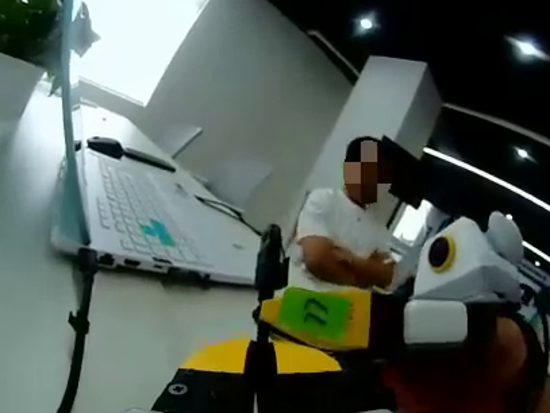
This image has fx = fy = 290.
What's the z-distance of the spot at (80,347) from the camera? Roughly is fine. 11 cm.
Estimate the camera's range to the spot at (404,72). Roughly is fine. 228 cm.
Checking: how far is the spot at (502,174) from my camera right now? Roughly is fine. 303 cm.
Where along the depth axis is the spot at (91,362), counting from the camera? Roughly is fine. 12 cm.
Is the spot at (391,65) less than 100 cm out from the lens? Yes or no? No.
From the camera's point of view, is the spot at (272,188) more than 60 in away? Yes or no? Yes.
